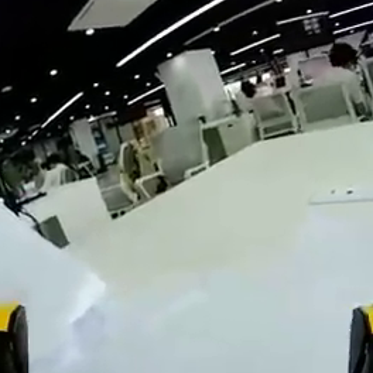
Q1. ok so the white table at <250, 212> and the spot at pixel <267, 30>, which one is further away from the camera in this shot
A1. the spot at pixel <267, 30>

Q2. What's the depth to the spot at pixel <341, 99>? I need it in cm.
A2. around 198.0 centimetres

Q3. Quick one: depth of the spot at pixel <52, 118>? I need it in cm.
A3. around 485.5 centimetres

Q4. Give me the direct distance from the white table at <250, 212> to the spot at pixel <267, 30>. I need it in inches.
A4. around 216.3 inches

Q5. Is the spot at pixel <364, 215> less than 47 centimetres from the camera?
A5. yep

